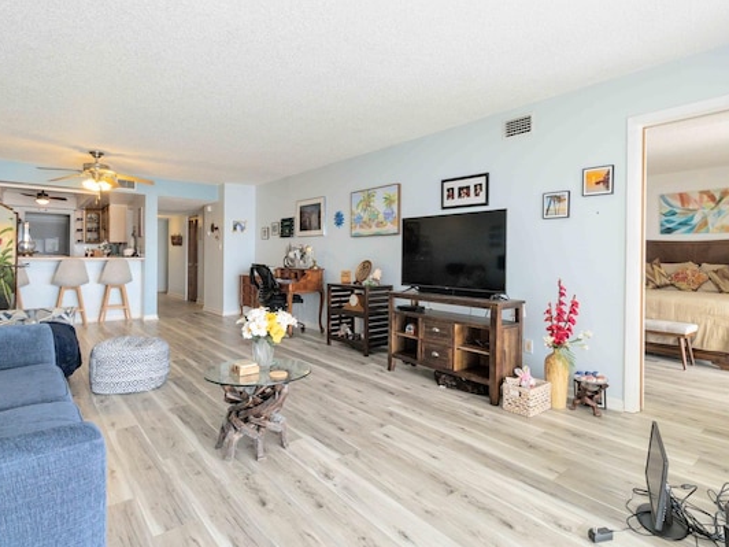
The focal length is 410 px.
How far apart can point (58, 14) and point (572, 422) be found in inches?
152

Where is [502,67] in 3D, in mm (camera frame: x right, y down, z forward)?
(922, -1380, 2763)

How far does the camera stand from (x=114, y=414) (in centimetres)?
277

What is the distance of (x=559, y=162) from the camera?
10.7 feet

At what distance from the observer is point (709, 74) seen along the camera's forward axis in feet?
8.45

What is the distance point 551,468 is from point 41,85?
4199 millimetres

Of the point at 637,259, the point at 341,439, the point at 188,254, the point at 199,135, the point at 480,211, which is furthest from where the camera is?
the point at 188,254

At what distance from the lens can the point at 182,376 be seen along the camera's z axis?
3.64 meters

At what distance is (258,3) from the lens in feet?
6.66

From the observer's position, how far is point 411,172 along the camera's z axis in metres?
4.45

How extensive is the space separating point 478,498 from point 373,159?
391cm

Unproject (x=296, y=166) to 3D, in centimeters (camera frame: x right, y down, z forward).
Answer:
(-97, -152, 581)

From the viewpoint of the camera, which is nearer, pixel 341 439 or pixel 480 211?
pixel 341 439

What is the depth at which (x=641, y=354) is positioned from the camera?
9.73 feet

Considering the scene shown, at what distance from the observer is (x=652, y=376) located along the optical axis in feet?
12.7

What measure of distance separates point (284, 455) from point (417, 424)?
35.4 inches

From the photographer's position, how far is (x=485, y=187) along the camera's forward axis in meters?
3.75

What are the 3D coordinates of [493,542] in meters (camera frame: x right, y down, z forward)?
(0.50, 1.03, 1.60)

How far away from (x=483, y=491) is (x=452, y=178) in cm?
287

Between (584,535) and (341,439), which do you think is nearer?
(584,535)

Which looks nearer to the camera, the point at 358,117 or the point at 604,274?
the point at 604,274

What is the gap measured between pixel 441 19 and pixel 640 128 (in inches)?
66.4

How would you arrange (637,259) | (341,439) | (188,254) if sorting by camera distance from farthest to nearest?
(188,254) > (637,259) > (341,439)
